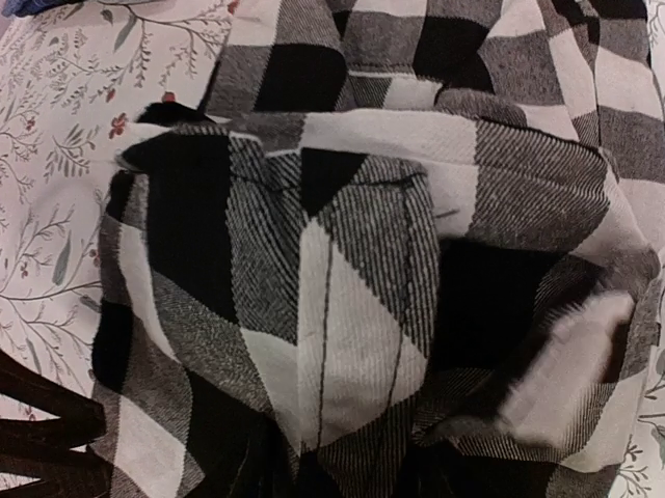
How far does the camera sit from the surface at <157, 433>? Use mm. Leave out the unit. 116
What depth would a depth sensor at the camera report for the surface at <637, 174>? Use mm. Leave out the unit. 113
Let me know the depth of the surface at <198, 423>. Use mm. Leave out the unit. 109
Which one's further back, the surface at <105, 196> or the surface at <156, 357>? surface at <105, 196>
